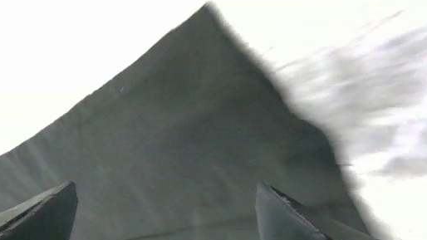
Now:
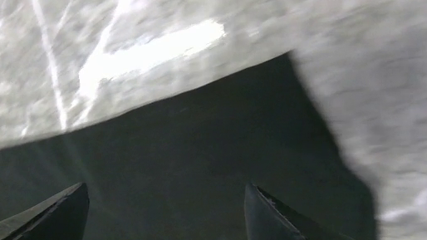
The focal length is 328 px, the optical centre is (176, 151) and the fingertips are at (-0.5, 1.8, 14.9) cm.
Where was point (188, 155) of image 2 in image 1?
[142, 137]
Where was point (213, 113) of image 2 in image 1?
[157, 85]
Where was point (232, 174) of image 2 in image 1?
[189, 148]
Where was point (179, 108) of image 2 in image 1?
[120, 88]
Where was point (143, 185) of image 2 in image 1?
[108, 179]
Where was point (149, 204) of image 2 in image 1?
[119, 198]
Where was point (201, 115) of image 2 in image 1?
[145, 91]
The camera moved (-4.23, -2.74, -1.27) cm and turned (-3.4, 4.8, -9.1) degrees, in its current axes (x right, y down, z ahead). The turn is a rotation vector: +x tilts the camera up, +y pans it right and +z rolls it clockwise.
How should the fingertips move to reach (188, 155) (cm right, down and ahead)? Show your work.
Match in image 1: (142, 137)
Lens distortion: small
Without the rotation = (142, 137) rotated by (3.4, -4.8, 9.1) degrees = (118, 110)
Disparity in x = 118 - 188 = -70 px
Pixels from centre = 118 - 176 = -58 px
Depth = (focal length × move right - pixels from centre × move ahead) / disparity = (328 × (-4.23) - (-58) × (-1.27)) / (-70) = (-1387.44 - 73.66) / (-70) = -1461.1 / (-70) = 20.9 cm
Right of the camera = (x - centre x) × depth / focal length = (188 - 176) × 20.9 / 328 = 0.8 cm
Down from the camera = (y - centre y) × depth / focal length = (155 - 151) × 20.9 / 328 = 0.3 cm
Offset = (right, down, depth) - fingertips = (0.8, 0.3, 20.9) - (-0.5, 1.8, 14.9) = (1.3, -1.5, 6.0) cm
Is that point where the fingertips would close? no
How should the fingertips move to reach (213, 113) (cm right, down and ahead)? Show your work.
Match in image 1: (157, 85)
Lens distortion: small
Without the rotation = (157, 85) rotated by (3.4, -4.8, 9.1) degrees = (141, 60)
Disparity in x = 141 - 213 = -72 px
Pixels from centre = 141 - 176 = -35 px
Depth = (focal length × move right - pixels from centre × move ahead) / disparity = (328 × (-4.23) - (-35) × (-1.27)) / (-72) = (-1387.44 - 44.45) / (-72) = -1431.89 / (-72) = 19.9 cm
Right of the camera = (x - centre x) × depth / focal length = (213 - 176) × 19.9 / 328 = 2.2 cm
Down from the camera = (y - centre y) × depth / focal length = (113 - 151) × 19.9 / 328 = -2.3 cm
Offset = (right, down, depth) - fingertips = (2.2, -2.3, 19.9) - (-0.5, 1.8, 14.9) = (2.7, -4.1, 5.0) cm
Is that point where the fingertips would close? no
